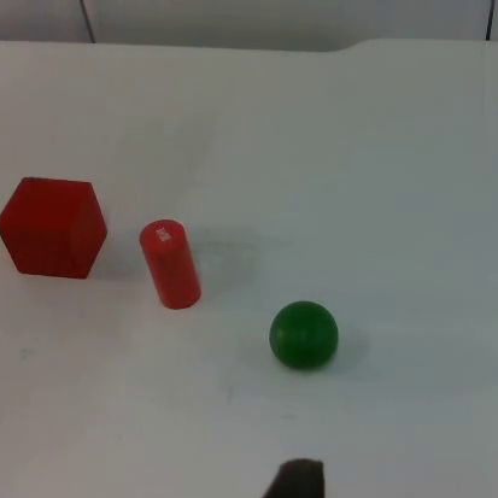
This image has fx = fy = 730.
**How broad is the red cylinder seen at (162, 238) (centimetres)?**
Approximately 2.7 cm.

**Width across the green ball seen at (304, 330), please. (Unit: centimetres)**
Approximately 4.3 cm.

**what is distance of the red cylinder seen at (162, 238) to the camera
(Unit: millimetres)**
Approximately 464 mm.

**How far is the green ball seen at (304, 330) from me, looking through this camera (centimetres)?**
Approximately 44.8 cm.

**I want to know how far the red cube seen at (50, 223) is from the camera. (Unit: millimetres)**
Approximately 489 mm.

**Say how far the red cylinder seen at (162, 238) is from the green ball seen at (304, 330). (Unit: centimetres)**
Approximately 10.9 cm.

